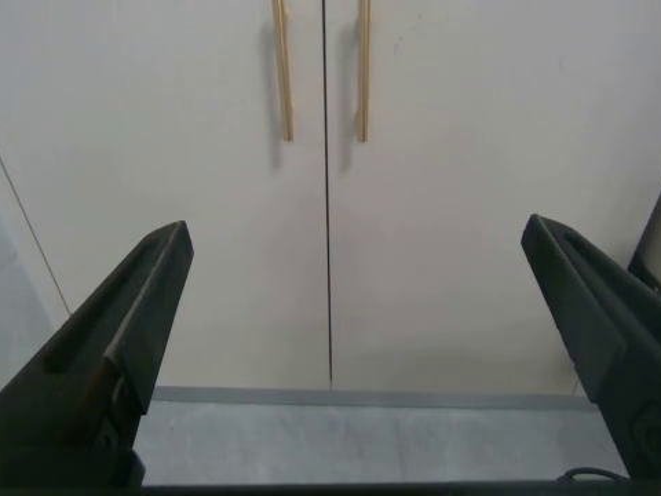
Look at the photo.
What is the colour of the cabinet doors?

The cabinet doors are white.

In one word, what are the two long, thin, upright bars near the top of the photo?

Handles

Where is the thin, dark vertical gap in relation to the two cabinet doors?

The thin, dark vertical gap is between the two cabinet doors.

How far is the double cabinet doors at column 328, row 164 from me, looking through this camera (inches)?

19.8

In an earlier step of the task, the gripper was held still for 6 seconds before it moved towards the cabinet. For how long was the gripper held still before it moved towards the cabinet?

The gripper was held still for 6 seconds.

